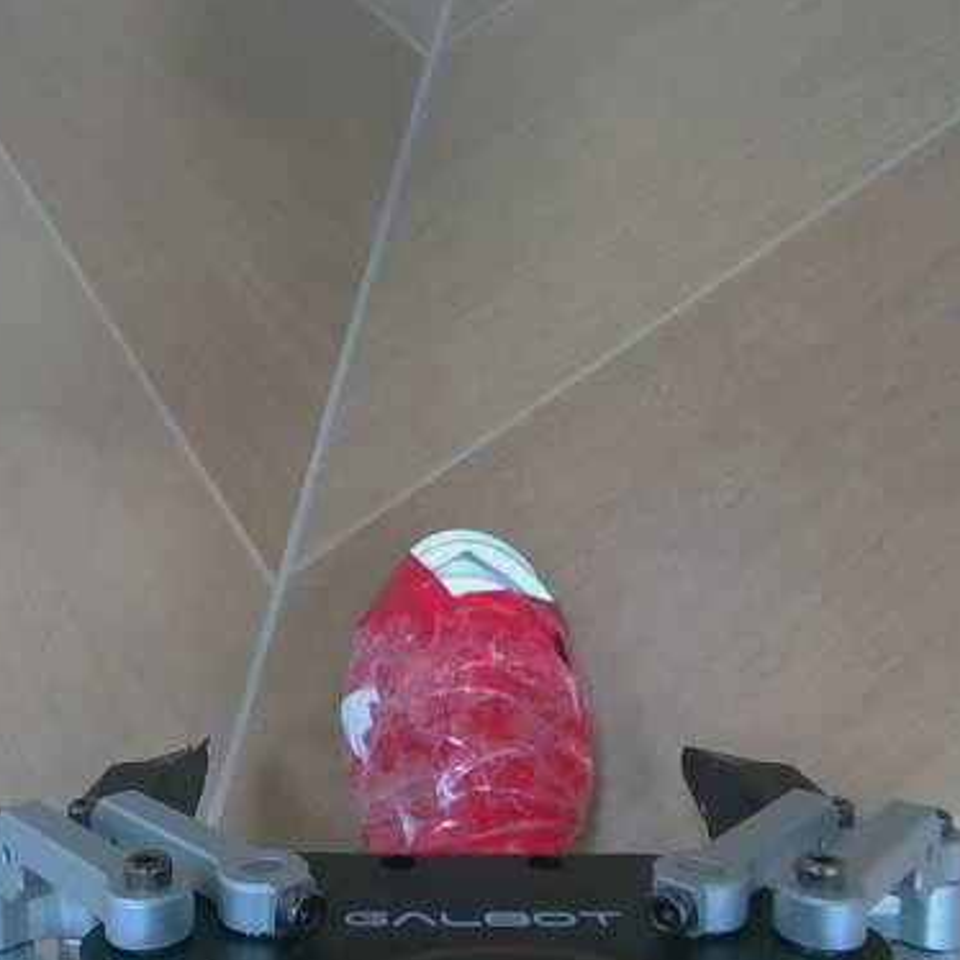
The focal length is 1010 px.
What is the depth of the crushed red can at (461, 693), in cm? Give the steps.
Physical span ≈ 5.1 cm
Opposite edges: (345, 693), (583, 693)
Span in pixels = 583 - 345 = 238 px
Depth = focal length × physical span / span in pixels = 1010 × 5.1 / 238 = 21.6 cm
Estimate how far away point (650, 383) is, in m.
0.27
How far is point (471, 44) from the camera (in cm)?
34.3
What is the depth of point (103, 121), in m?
0.37
